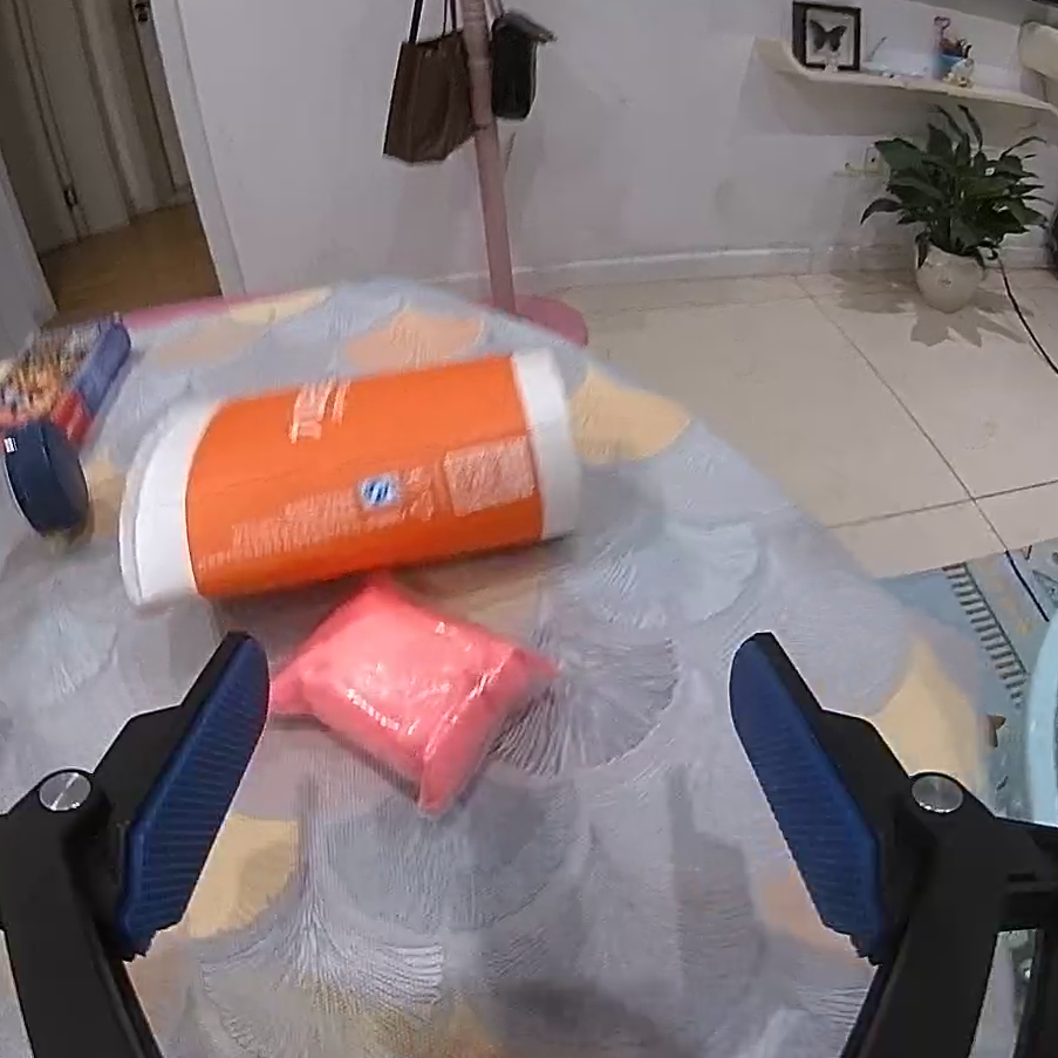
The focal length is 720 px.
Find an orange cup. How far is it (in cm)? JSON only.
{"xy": [355, 476], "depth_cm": 16.8}
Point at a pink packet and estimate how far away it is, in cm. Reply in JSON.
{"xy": [415, 688], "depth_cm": 14.8}
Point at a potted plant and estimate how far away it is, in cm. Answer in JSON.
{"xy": [954, 197], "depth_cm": 142.5}
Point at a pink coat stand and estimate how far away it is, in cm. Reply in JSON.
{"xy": [472, 54], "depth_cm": 120.1}
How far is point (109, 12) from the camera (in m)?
2.286
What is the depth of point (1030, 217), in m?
1.392
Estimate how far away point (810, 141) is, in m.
1.588
